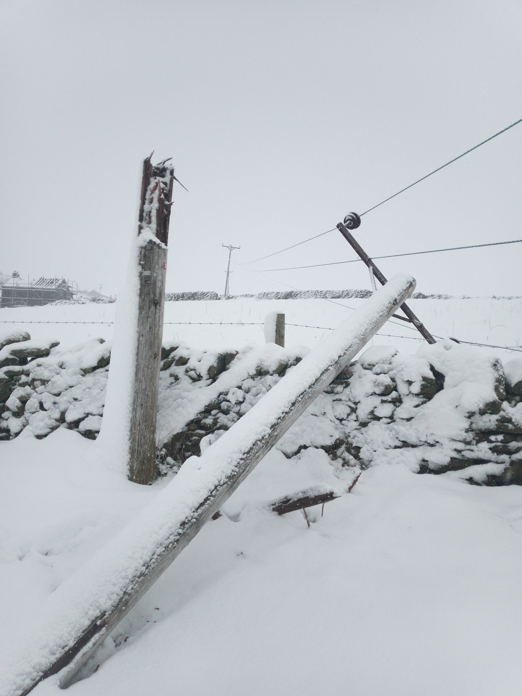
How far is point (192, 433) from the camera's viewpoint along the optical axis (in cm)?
309

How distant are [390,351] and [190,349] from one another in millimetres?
2070

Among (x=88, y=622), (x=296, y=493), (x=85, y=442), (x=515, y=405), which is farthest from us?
(x=85, y=442)

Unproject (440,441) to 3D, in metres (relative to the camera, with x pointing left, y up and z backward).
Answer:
(-1.51, -0.79, -2.61)

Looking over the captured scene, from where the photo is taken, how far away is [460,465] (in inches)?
101

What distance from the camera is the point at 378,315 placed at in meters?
2.90

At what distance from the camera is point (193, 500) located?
1.59m

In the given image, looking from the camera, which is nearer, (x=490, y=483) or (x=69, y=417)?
(x=490, y=483)

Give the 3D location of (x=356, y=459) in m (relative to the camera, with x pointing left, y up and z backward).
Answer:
(-0.88, -1.02, -2.85)

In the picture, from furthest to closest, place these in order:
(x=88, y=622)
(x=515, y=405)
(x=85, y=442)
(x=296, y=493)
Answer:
(x=85, y=442) → (x=515, y=405) → (x=296, y=493) → (x=88, y=622)

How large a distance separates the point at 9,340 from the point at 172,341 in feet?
6.01

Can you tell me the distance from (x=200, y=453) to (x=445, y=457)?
222 cm

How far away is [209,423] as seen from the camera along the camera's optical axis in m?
3.13

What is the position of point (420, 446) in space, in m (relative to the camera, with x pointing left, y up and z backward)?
(-1.38, -0.85, -2.69)

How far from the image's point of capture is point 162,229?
284 cm

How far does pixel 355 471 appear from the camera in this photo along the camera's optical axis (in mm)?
2732

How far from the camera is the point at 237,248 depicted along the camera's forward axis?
27297 millimetres

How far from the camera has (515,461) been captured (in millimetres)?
2471

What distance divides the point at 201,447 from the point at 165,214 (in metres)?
2.10

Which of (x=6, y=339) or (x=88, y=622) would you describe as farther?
(x=6, y=339)

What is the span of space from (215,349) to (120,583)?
2.24 meters

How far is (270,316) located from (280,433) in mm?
2042
